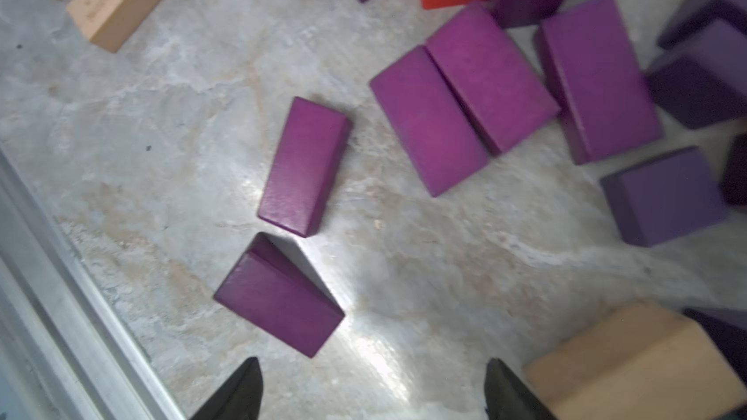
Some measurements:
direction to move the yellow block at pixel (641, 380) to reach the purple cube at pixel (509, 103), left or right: left
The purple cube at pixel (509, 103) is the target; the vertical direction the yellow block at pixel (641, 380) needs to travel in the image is up.
